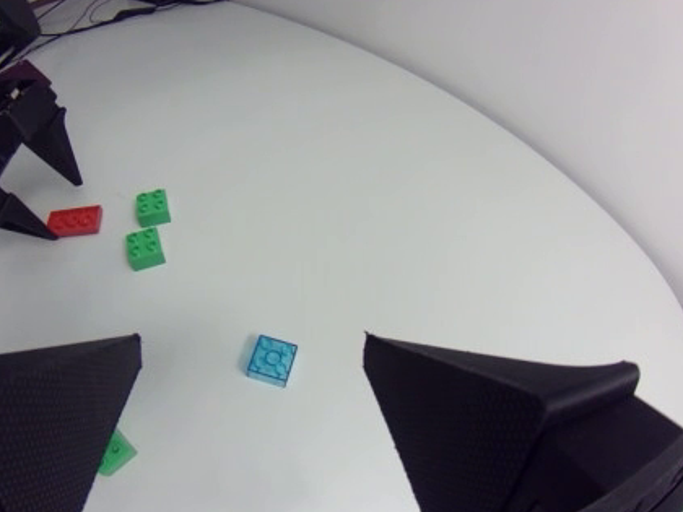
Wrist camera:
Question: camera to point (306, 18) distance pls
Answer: 70.6 cm

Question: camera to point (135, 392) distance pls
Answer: 24.3 cm

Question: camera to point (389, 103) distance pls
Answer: 54.5 cm

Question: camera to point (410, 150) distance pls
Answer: 47.9 cm

